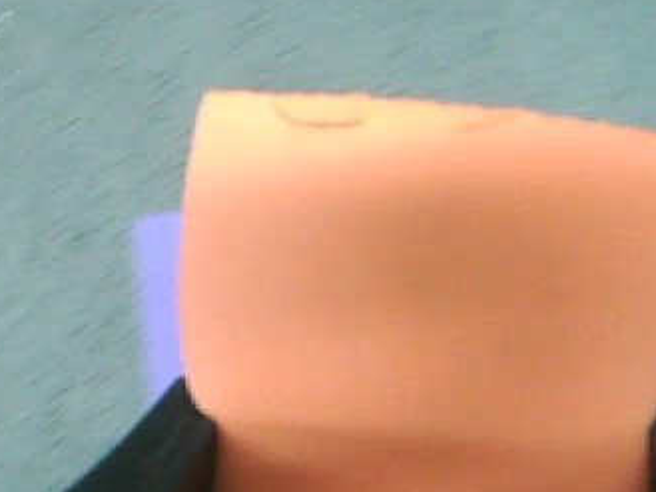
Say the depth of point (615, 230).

approx. 3.9 in

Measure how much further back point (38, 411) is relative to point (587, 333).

approx. 8.8 in

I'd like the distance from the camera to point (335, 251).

approx. 4.1 in

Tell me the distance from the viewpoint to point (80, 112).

approx. 14.4 in

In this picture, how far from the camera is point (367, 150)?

approx. 4.0 in

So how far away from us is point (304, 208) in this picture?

approx. 4.1 in

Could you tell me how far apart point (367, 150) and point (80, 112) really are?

approx. 11.1 in

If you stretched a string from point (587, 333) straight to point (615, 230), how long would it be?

approx. 0.4 in

